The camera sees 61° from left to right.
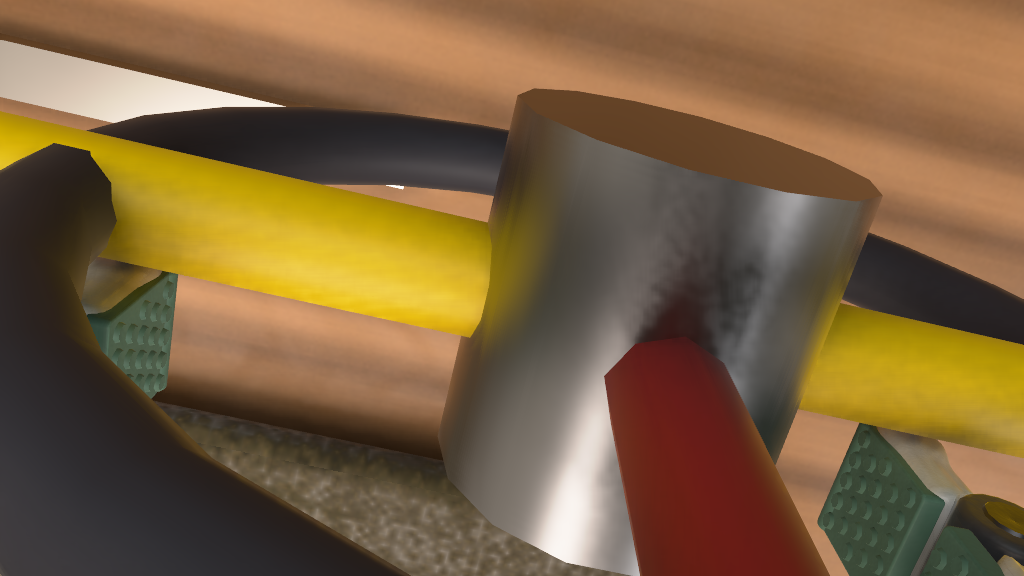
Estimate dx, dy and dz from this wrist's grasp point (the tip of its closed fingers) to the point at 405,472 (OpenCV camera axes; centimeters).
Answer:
(-3.7, 4.4, 14.5)

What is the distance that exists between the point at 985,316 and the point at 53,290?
15.8 cm

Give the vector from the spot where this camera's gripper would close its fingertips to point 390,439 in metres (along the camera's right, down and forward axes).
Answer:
(-0.044, 0.036, 0.165)

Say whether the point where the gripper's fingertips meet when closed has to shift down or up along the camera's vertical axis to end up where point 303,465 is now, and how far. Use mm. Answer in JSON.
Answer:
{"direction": "down", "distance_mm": 40}

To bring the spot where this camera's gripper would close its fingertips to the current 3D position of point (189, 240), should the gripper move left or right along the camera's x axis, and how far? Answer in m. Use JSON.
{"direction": "left", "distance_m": 0.045}

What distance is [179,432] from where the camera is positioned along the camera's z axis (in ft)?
0.224

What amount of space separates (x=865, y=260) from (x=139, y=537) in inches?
6.51

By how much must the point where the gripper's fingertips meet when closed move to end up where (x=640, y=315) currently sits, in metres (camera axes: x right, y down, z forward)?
(0.015, -0.016, -0.043)

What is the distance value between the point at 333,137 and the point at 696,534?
0.127 m

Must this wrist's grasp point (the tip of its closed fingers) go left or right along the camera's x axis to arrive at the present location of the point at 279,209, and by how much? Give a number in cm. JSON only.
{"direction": "left", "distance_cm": 3.3}

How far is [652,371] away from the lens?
0.099 metres

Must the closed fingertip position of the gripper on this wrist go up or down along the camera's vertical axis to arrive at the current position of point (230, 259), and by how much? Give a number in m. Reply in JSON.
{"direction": "up", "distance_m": 0.023}

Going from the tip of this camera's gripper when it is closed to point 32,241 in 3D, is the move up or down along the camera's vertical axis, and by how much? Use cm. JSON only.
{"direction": "up", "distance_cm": 2.4}

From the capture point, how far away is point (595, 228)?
4.15 inches

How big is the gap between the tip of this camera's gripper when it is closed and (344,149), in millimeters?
65

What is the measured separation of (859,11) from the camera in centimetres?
25.9

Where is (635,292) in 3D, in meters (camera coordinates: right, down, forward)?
(0.015, 0.001, 0.105)

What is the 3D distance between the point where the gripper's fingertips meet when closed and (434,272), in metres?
0.036

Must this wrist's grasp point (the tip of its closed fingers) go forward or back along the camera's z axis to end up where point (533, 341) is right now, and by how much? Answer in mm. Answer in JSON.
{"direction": "back", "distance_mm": 35}

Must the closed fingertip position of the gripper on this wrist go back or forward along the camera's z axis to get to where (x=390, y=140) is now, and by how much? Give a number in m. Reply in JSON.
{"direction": "forward", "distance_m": 0.036}
